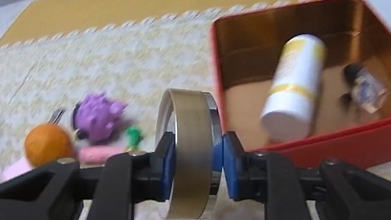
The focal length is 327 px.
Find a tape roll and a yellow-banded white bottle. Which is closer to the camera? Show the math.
Tape roll: at (189, 154), depth: about 12.8 cm
Yellow-banded white bottle: at (294, 91), depth: about 27.2 cm
Comparison: 12.8 < 27.2
Answer: tape roll
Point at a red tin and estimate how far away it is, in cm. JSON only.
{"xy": [339, 145], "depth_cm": 22.4}
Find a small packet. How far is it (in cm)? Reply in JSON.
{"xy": [367, 93], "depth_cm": 27.5}
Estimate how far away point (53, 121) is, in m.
0.38
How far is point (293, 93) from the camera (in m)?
0.27
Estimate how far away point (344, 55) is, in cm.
36.5
